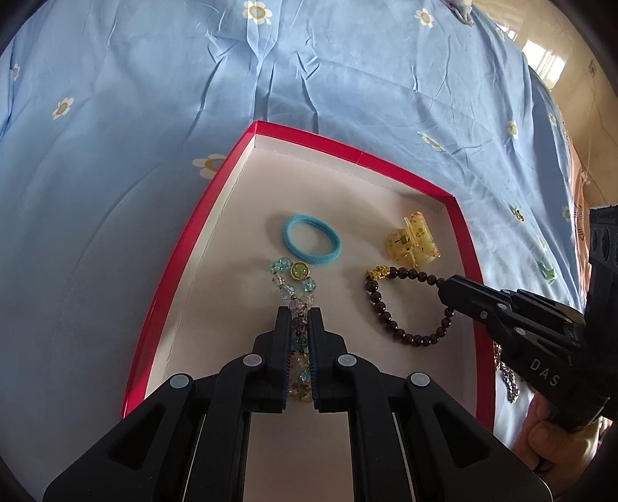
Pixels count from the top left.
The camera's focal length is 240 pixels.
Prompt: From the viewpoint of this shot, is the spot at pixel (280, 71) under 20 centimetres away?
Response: No

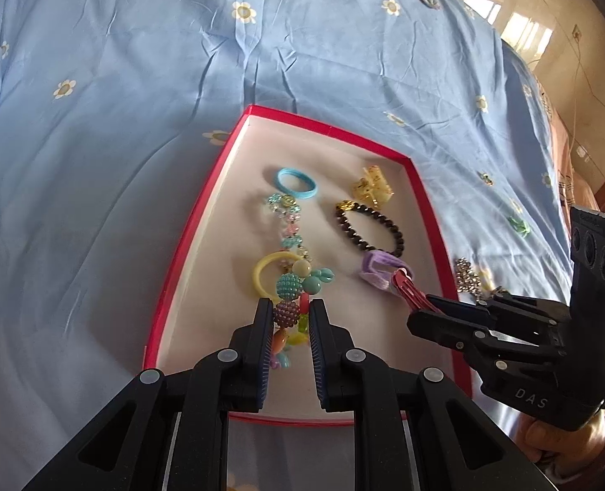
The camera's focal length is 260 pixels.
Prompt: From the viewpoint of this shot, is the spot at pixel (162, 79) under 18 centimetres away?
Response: No

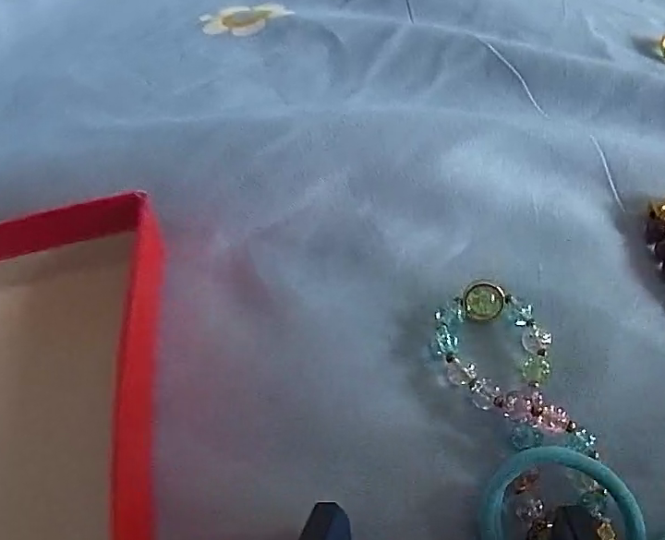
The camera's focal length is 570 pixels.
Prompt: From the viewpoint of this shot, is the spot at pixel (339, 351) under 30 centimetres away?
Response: Yes

